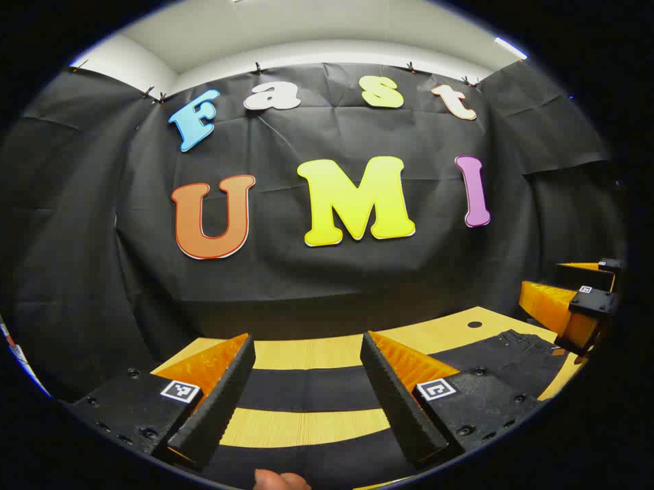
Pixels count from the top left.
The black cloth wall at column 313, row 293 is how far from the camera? approx. 604 mm
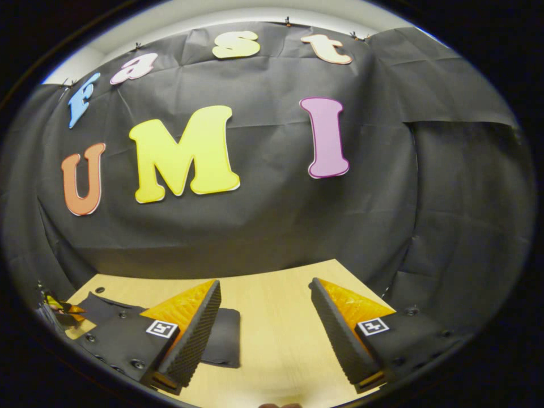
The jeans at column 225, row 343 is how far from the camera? approx. 293 mm
